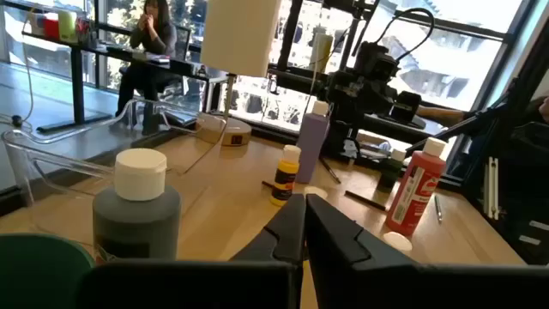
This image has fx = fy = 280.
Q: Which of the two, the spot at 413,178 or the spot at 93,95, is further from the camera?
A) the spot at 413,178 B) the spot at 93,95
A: B
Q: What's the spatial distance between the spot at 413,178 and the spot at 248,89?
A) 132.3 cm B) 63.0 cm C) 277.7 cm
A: C
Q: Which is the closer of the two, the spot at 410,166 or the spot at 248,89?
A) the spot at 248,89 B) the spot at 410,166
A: B
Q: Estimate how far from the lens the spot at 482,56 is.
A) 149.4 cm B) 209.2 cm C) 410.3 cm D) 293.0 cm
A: D
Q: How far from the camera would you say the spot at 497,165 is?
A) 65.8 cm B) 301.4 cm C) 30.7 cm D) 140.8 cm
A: A
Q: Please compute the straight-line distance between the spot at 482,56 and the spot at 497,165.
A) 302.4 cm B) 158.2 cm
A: A
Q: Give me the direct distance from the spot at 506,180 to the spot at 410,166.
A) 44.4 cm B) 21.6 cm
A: A
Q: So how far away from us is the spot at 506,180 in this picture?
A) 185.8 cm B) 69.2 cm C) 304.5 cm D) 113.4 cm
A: B
